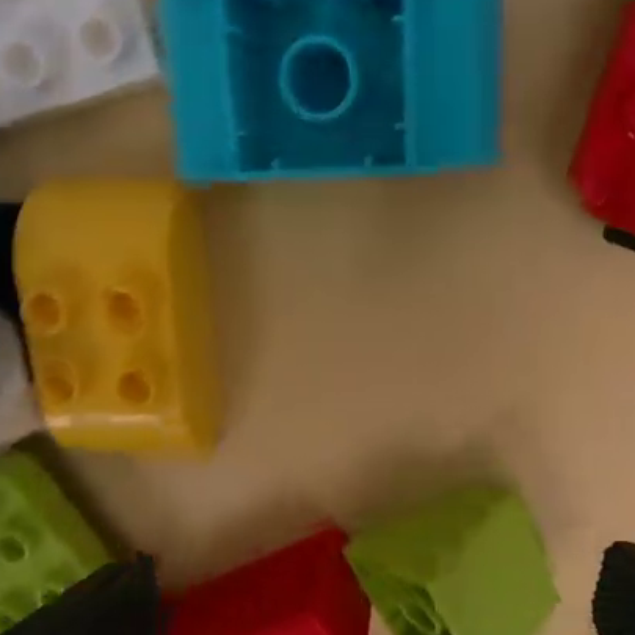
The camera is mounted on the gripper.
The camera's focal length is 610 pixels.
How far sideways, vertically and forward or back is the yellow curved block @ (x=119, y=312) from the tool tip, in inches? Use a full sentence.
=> The hand-frame displacement from the fingertips to the yellow curved block @ (x=119, y=312) is 2.0 inches to the left, 1.1 inches up and 1.7 inches forward.
